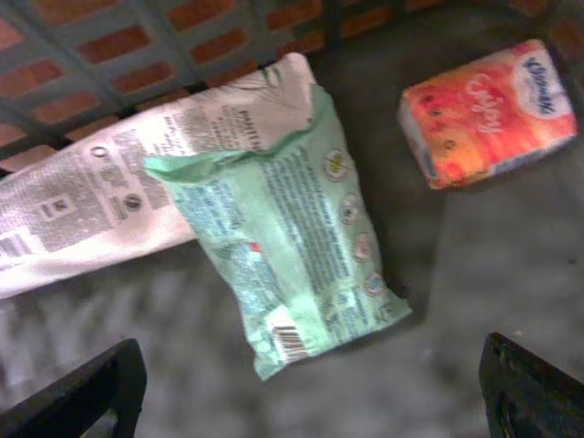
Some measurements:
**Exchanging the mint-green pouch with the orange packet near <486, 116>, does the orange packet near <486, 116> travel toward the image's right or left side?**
left

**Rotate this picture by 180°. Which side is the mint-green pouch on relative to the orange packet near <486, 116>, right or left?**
right

